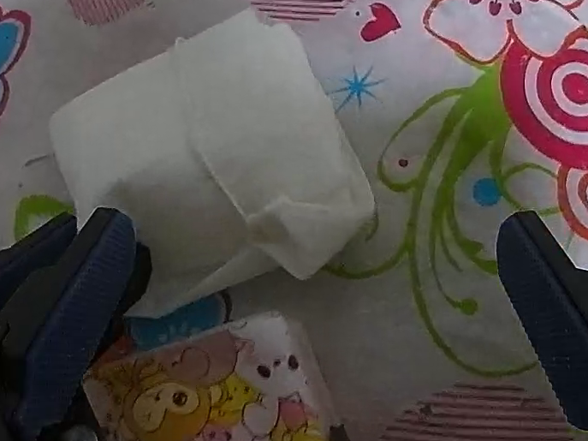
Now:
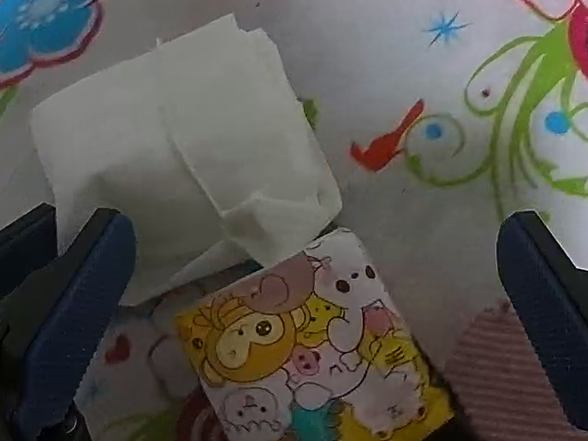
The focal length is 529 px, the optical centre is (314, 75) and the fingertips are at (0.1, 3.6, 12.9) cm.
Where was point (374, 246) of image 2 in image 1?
[299, 334]
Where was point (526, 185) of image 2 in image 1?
[451, 270]
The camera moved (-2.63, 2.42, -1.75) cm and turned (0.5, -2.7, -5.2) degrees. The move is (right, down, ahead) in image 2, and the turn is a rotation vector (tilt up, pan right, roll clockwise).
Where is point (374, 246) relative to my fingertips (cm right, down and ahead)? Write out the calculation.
Same point in image 1: (299, 334)
Lens distortion: too large to triangulate
Depth ≈ 14.6 cm
Right of the camera ≈ 1.7 cm
Down from the camera ≈ 4.9 cm
Offset = (right, down, depth) - fingertips = (1.7, 4.9, 14.6) - (0.1, 3.6, 12.9) = (1.6, 1.3, 1.7) cm
Between the fingers? maybe
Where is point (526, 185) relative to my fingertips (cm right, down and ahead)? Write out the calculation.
Same point in image 1: (451, 270)
Lens distortion: significant, but it mostly cancels in the depth
Without the rotation = (451, 270) rotated by (-0.5, 2.7, 5.2) degrees = (460, 291)
Parallax in y = 291 - 185 = 106 px
Pixels from centre = 291 - 75 = 216 px
Depth = (focal length · move down - pixels from centre · move ahead) / parallax = (529 · 2.42 - 216 · (-1.75)) / 106 = (1280.18 - (-378)) / 106 = 1658.18 / 106 = 15.6 cm
Right of the camera ≈ 6.8 cm
Down from the camera ≈ 3.5 cm
Offset = (right, down, depth) - fingertips = (6.8, 3.5, 15.6) - (0.1, 3.6, 12.9) = (6.7, -0.1, 2.7) cm
Between the fingers? no
